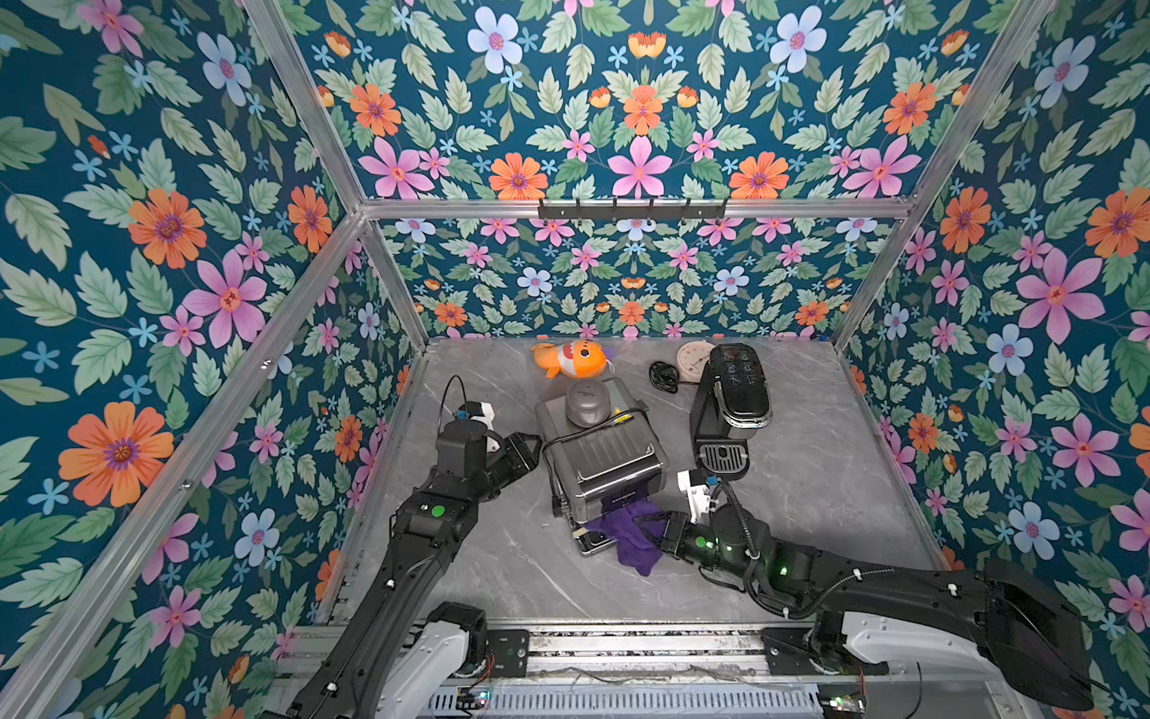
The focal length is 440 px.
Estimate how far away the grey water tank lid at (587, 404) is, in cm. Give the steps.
Physical size ≈ 8.3 cm
Edges: (587, 378), (587, 429)
Size in pixels = 429 - 378 = 51 px
Depth = focal length × physical size / size in pixels = 440 × 8.3 / 51 = 71.6 cm
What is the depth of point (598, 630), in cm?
77.3
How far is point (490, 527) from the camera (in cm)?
90.4
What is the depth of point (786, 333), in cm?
125.3
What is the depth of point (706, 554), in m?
0.650
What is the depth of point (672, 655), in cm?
76.2
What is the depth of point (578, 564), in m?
0.851
